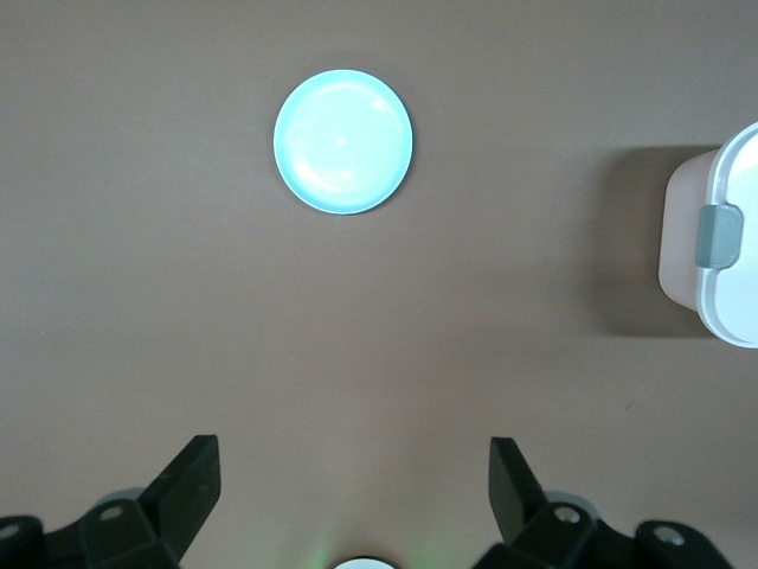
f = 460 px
The white box at <723, 286> lies at a distance from the light-blue plate at <345, 142> of about 18.6 inches.
Ranking the white box at <723, 286> and the light-blue plate at <345, 142> by depth, the farther comes out as the light-blue plate.
From the image, the width of the light-blue plate at <345, 142> is estimated at 7.3 inches.
